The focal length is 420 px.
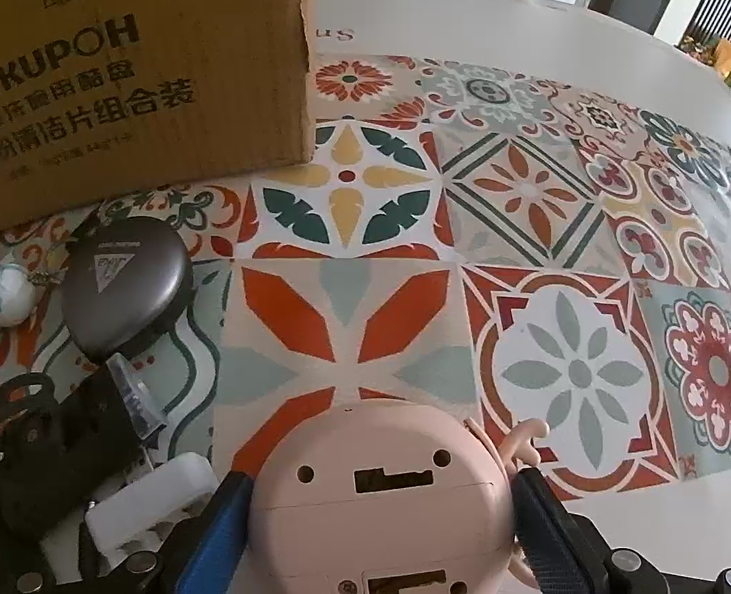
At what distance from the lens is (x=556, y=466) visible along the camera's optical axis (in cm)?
13.1

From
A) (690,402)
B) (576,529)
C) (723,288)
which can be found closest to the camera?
(576,529)

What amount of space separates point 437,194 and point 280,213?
0.239 feet

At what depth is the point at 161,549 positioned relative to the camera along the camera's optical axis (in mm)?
70

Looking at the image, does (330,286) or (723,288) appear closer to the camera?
(330,286)

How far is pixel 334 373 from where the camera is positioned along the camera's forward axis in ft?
0.478

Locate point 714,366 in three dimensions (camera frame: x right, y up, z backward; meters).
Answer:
(0.175, -0.027, -0.158)

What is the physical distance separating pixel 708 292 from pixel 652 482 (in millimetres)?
124

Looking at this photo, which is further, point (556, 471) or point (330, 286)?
point (330, 286)

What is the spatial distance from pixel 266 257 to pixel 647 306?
17.6 cm

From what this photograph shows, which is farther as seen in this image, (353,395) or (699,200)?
(699,200)

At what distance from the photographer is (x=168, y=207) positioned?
0.606 feet

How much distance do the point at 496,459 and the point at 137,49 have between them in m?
0.183

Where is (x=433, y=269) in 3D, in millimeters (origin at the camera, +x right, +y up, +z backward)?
(27, 11, -172)

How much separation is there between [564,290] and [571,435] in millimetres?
65

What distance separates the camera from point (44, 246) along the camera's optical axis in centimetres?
17.3

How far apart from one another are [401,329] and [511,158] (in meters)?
0.127

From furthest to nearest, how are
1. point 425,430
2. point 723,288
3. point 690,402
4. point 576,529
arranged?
point 723,288 → point 690,402 → point 425,430 → point 576,529

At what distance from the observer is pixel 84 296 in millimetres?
128

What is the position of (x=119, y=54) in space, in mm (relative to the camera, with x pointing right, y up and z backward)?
(-92, 97, -122)

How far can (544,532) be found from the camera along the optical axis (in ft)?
0.251

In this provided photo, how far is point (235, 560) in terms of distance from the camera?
86 millimetres

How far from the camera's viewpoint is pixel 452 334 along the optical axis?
15.6 cm
